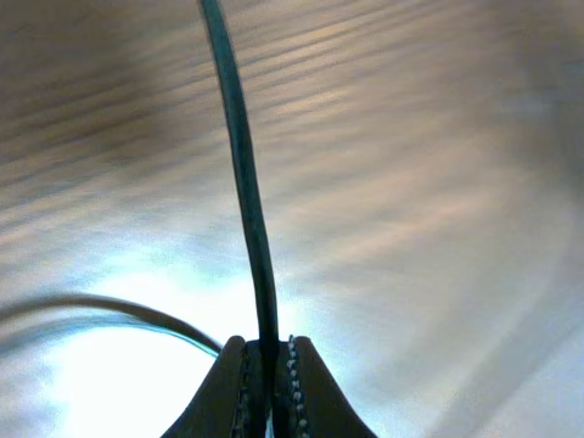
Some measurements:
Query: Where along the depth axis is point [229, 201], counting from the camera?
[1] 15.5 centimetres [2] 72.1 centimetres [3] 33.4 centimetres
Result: 1
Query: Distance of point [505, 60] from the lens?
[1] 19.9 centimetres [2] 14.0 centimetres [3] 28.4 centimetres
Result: 1
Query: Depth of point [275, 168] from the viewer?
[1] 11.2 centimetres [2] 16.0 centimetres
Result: 2
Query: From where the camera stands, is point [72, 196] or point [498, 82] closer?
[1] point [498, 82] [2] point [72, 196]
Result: 2
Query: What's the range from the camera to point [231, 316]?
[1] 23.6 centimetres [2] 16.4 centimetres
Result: 2
